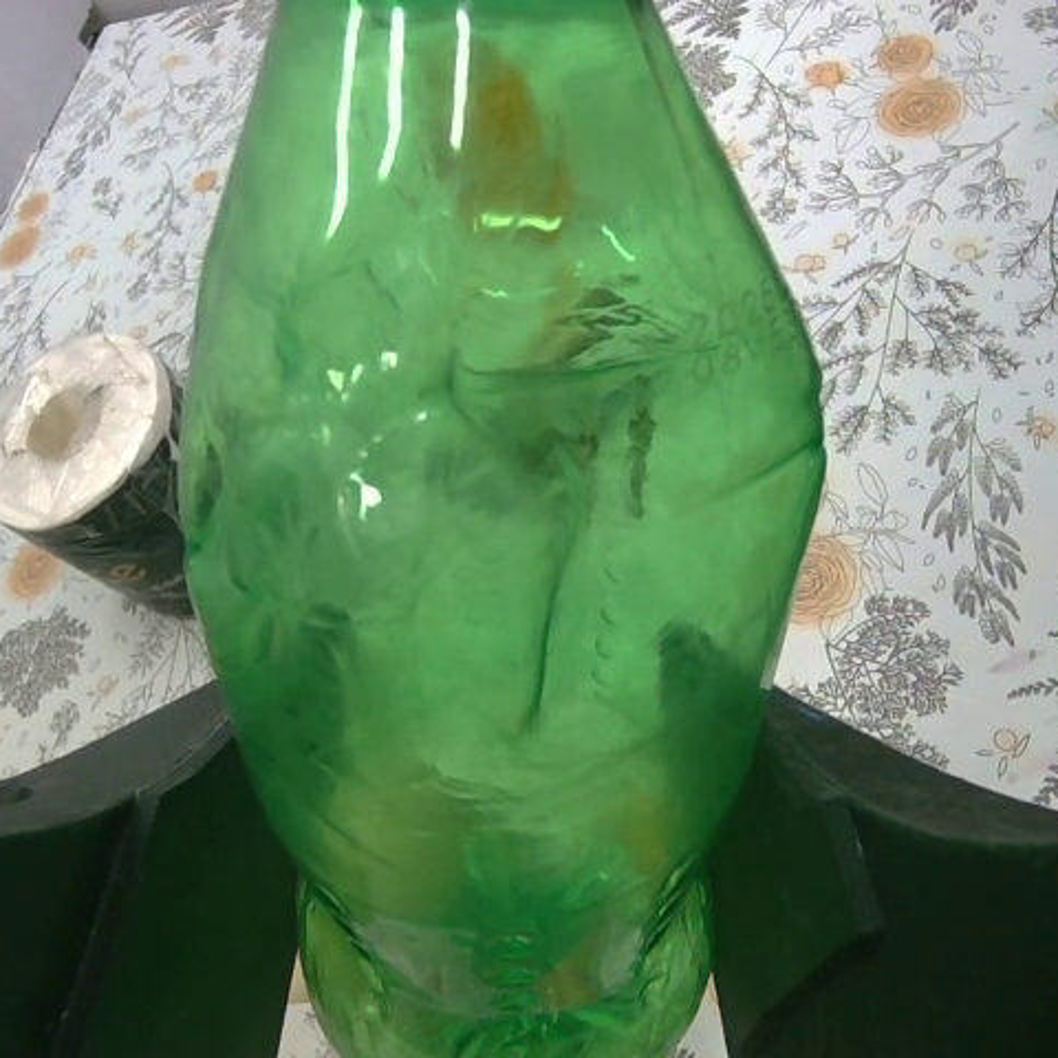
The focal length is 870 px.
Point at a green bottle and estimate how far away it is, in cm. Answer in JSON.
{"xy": [505, 461], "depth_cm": 6.3}
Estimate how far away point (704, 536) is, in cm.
7.1
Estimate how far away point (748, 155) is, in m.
0.45
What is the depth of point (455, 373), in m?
0.06
